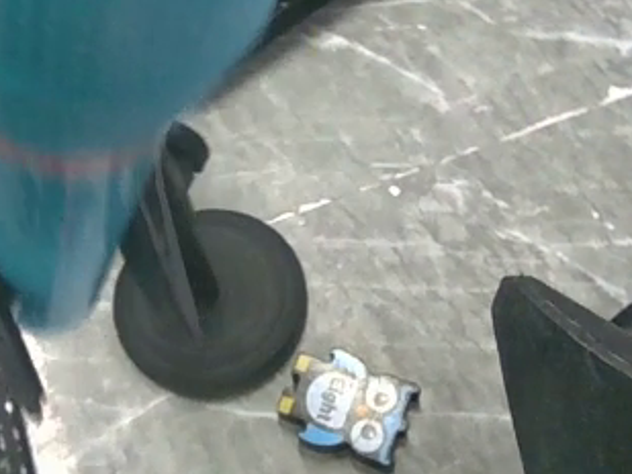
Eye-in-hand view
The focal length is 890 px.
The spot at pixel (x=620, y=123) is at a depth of 57 centimeters.
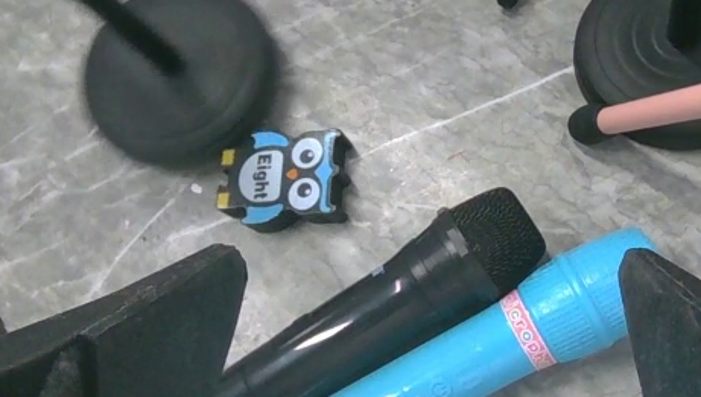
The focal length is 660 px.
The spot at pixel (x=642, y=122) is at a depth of 27 centimeters.
